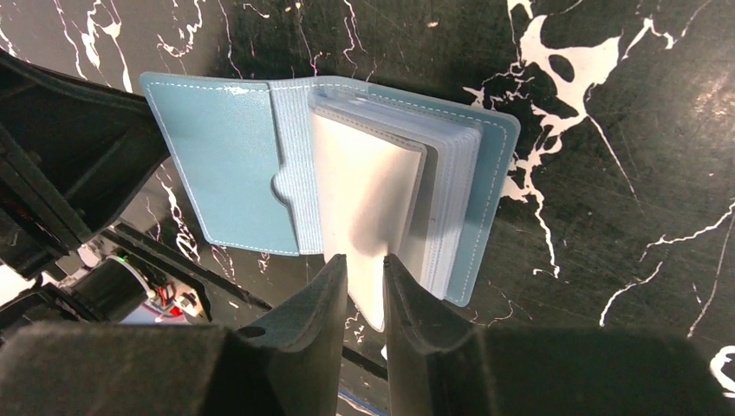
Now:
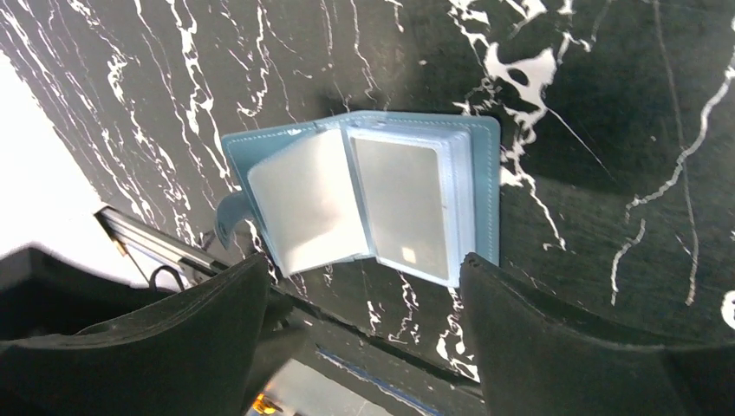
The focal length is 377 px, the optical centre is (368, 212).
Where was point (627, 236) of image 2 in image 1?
[635, 275]
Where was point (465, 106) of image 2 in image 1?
[479, 94]
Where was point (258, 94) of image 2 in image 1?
[189, 29]
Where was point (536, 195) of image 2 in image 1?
[541, 215]
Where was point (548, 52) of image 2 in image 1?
[614, 41]
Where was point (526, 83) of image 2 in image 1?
[570, 78]
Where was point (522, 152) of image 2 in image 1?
[538, 162]
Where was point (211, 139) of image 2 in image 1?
[119, 77]
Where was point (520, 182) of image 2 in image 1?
[525, 197]
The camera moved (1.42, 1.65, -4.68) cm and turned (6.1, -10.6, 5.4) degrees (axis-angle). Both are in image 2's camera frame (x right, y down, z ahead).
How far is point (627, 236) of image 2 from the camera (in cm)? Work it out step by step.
In image 1: (635, 275)
Lens distortion: small
Without the rotation = (635, 275) rotated by (-6.1, 10.6, -5.4) degrees = (774, 298)
Parallax in x = 774 - 627 = 147 px
Pixels from centre = 774 - 368 = 406 px
Depth = (focal length · move right - pixels from centre · move ahead) / parallax = (377 · 1.42 - 406 · (-4.68)) / 147 = (535.34 - (-1900.08)) / 147 = 2435.42 / 147 = 16.6 cm
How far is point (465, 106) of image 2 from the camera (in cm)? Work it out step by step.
In image 1: (479, 94)
Lens distortion: small
Without the rotation = (479, 94) rotated by (-6.1, 10.6, -5.4) degrees = (545, 116)
Parallax in x = 545 - 465 = 80 px
Pixels from centre = 545 - 368 = 177 px
Depth = (focal length · move right - pixels from centre · move ahead) / parallax = (377 · 1.42 - 177 · (-4.68)) / 80 = (535.34 - (-828.36)) / 80 = 1363.7 / 80 = 17.0 cm
